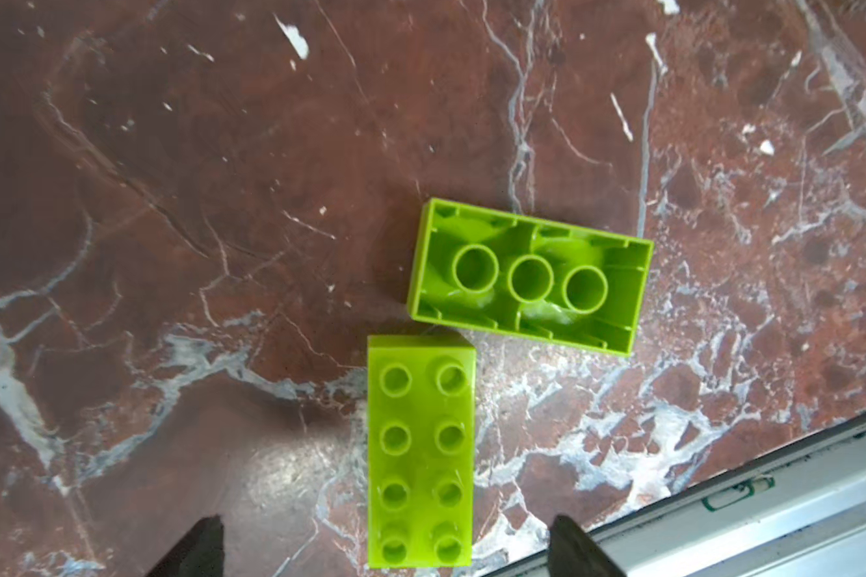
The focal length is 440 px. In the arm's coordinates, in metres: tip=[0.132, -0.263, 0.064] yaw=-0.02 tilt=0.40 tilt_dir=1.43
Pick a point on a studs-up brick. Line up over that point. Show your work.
Studs-up brick: pixel (420, 451)
Where the gripper would land: (373, 473)
Offset right in the picture ≈ 0.013 m
Offset up in the picture ≈ 0.006 m
Picture right, in the arm's axes = (cos(yaw), sin(yaw)) = (cos(-0.02), sin(-0.02)) = (1.000, -0.020)
Picture up, in the arm's axes = (-sin(yaw), cos(yaw)) = (0.020, 1.000)
Move = offset right × picture right + offset up × picture up = 0.013 × (1.000, -0.020) + 0.006 × (0.020, 1.000) = (0.013, 0.006) m
Target = tip + move = (0.132, -0.263) + (0.013, 0.006) = (0.145, -0.257) m
Distance to move = √(0.013² + 0.006²) = 0.014 m
Lined up before moving (within 0.02 m)? 0.014 < 0.02, so yes
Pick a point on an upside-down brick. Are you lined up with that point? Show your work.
Upside-down brick: pixel (527, 275)
Where the gripper would land: (373, 473)
Offset right in the picture ≈ 0.045 m
Offset up in the picture ≈ 0.054 m
Picture right, in the arm's axes = (cos(yaw), sin(yaw)) = (cos(-0.02), sin(-0.02)) = (1.000, -0.020)
Picture up, in the arm's axes = (-sin(yaw), cos(yaw)) = (0.020, 1.000)
Move = offset right × picture right + offset up × picture up = 0.045 × (1.000, -0.020) + 0.054 × (0.020, 1.000) = (0.046, 0.053) m
Target = tip + move = (0.132, -0.263) + (0.046, 0.053) = (0.178, -0.210) m
Distance to move = √(0.046² + 0.053²) = 0.070 m
Lined up (within 0.02 m)? 0.070 ≥ 0.02, so no
